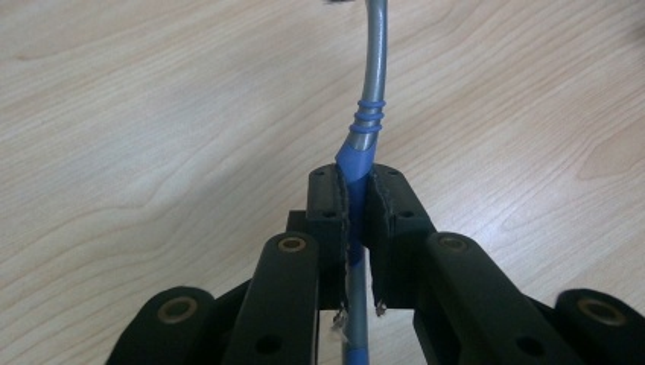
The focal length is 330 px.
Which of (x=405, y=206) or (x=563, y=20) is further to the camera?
(x=563, y=20)

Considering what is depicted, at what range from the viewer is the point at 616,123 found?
0.673ft

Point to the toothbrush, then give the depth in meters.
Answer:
(373, 92), 0.095 meters

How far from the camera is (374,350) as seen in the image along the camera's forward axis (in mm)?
181

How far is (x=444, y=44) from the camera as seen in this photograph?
8.00 inches

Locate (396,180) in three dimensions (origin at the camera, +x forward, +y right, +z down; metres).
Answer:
(0.098, 0.022, -0.001)

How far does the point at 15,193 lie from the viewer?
0.585 ft

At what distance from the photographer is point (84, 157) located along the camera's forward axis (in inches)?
7.18

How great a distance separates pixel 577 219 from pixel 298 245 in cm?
20.0

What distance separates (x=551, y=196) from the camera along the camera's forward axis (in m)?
0.197

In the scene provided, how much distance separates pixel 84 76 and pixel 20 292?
12.2cm

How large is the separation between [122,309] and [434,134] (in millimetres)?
200

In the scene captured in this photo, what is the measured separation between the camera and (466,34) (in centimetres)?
20.5

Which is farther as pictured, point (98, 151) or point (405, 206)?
point (98, 151)

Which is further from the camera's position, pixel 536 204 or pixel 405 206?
pixel 536 204

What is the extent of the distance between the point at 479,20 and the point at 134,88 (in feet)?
0.699

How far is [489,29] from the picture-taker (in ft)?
0.676

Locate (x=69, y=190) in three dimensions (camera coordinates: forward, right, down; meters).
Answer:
(0.180, -0.139, 0.004)
